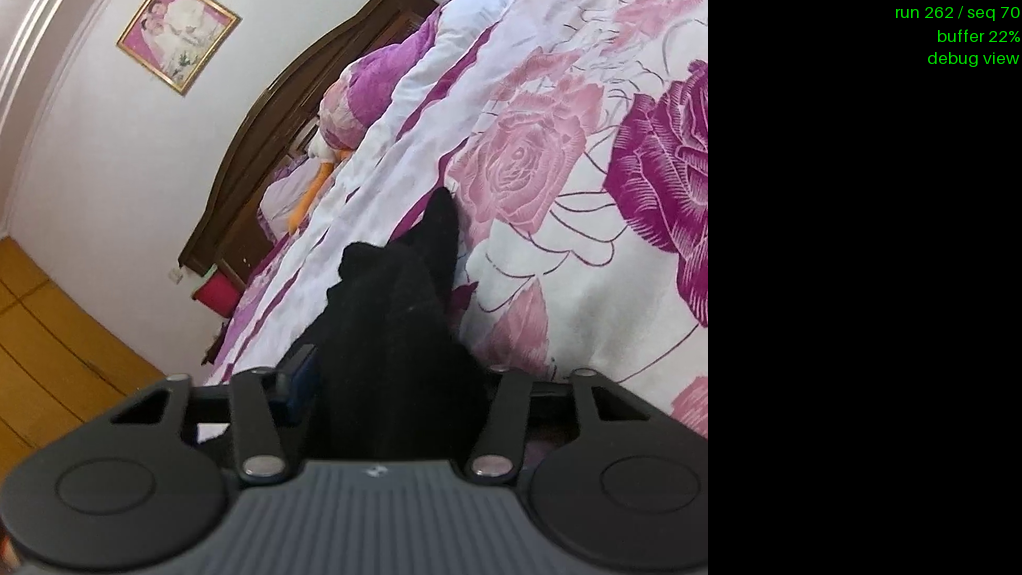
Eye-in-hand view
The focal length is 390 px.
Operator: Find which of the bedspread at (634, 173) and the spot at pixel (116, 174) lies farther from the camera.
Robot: The spot at pixel (116, 174).
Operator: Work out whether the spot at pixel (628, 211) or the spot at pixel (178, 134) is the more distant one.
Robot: The spot at pixel (178, 134).
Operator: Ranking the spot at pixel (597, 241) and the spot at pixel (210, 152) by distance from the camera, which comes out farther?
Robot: The spot at pixel (210, 152).
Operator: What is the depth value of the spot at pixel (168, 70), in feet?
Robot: Around 6.2 ft.
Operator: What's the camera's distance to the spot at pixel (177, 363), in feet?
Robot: Around 8.8 ft.
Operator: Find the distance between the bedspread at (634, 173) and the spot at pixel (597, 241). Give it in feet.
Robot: Around 0.1 ft.
